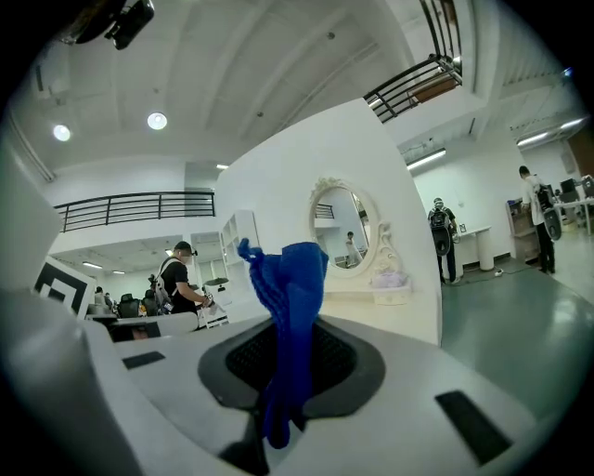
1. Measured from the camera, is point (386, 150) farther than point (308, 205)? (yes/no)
no
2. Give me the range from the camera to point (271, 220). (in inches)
58.5
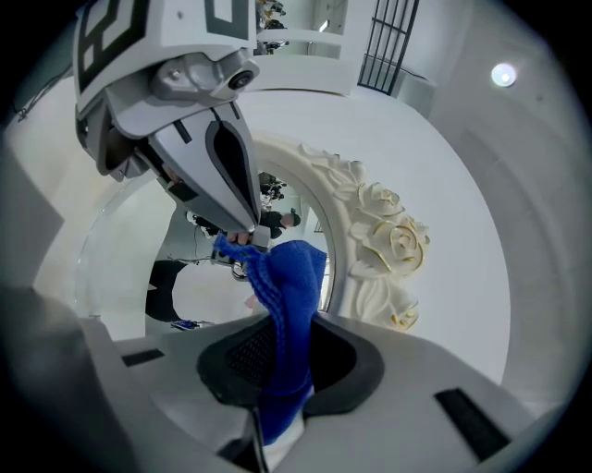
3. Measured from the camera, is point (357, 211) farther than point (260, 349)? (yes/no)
yes
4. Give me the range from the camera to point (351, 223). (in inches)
5.2
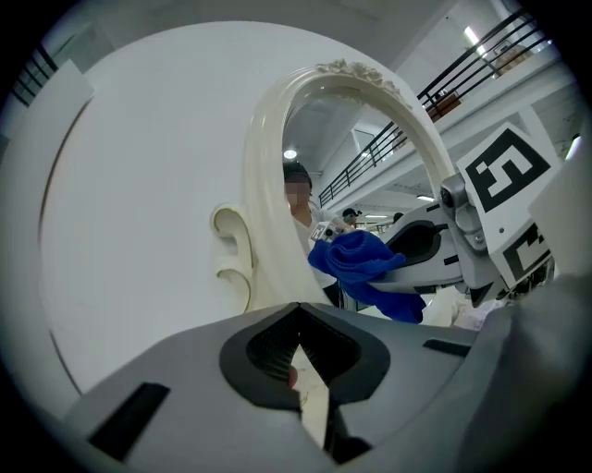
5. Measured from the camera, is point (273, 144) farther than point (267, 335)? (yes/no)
yes
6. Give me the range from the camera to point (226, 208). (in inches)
5.4
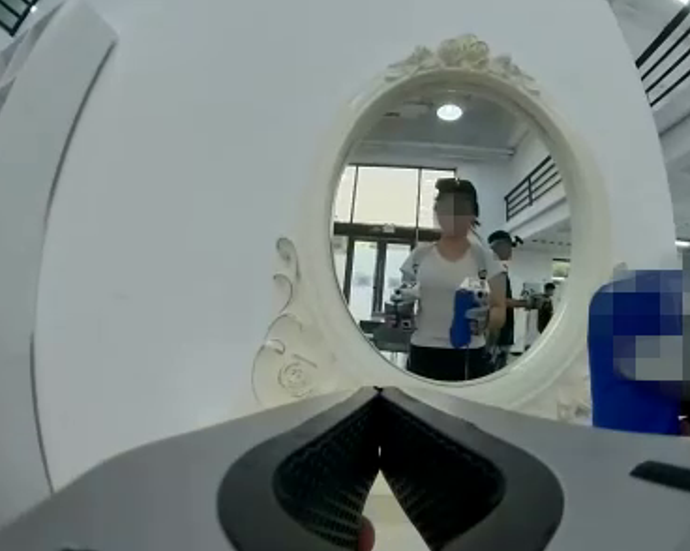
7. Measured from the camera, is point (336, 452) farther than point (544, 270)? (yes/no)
no
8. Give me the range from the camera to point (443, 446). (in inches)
2.7
